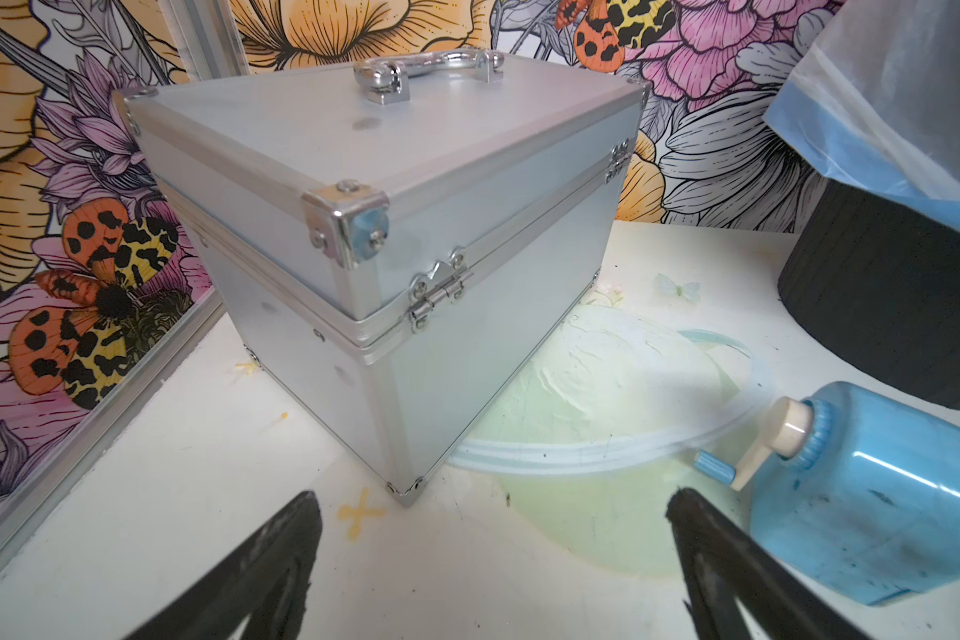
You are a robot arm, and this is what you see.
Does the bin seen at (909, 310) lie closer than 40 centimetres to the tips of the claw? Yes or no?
Yes
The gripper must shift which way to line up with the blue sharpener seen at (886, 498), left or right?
right
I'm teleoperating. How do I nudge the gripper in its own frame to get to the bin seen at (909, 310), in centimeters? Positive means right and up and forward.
(28.3, -2.5, 15.9)
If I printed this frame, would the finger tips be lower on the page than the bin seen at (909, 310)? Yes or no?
Yes
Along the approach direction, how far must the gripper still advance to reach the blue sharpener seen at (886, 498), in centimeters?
3.1
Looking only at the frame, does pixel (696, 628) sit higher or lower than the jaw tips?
Lower
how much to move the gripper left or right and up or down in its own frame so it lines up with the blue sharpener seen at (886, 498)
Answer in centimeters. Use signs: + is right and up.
(14.9, -3.6)
